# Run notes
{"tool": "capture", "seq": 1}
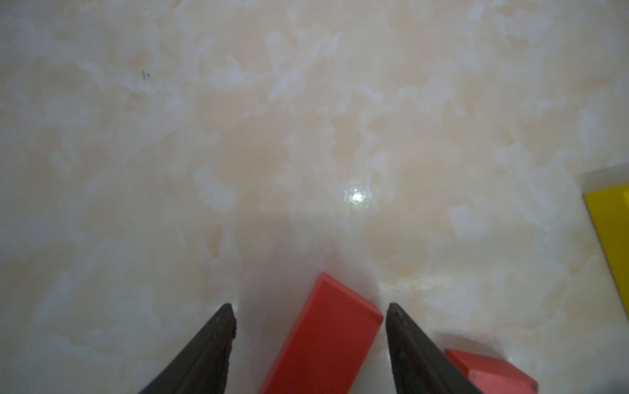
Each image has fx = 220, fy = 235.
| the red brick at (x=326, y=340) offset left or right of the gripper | Right by 0.006 metres. |
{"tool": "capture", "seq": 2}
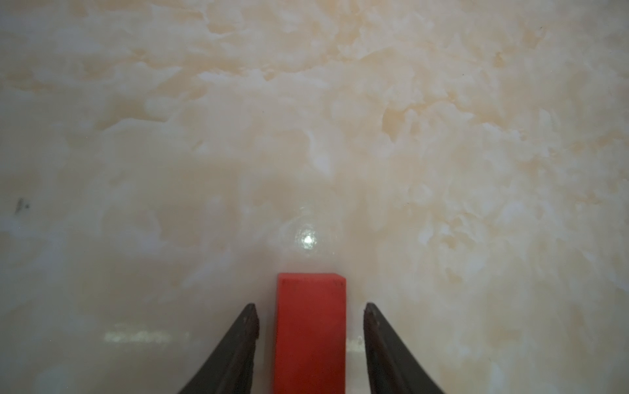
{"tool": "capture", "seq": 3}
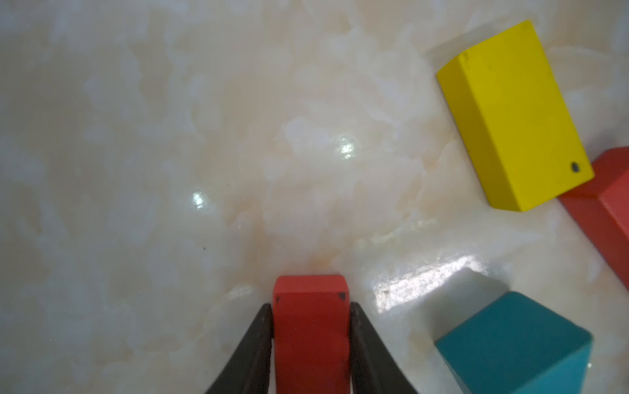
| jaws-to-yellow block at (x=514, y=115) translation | Right by 0.071 metres, up by 0.076 metres, forward by 0.017 metres. |
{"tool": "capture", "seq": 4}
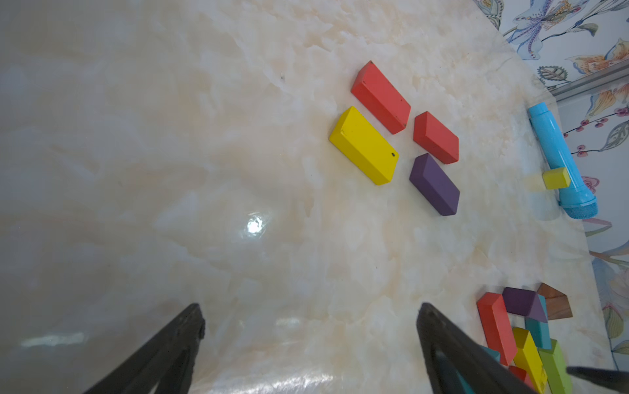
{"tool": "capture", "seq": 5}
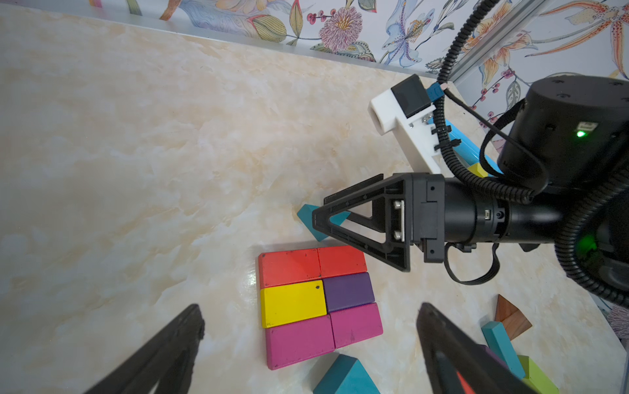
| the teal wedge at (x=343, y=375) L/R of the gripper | Right. |
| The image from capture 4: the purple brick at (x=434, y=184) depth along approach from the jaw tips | 0.132 metres. |
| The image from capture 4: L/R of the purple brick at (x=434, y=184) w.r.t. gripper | Right. |
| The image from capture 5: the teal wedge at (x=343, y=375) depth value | 0.185 metres. |
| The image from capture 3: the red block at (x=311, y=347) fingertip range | 0.016 metres. |
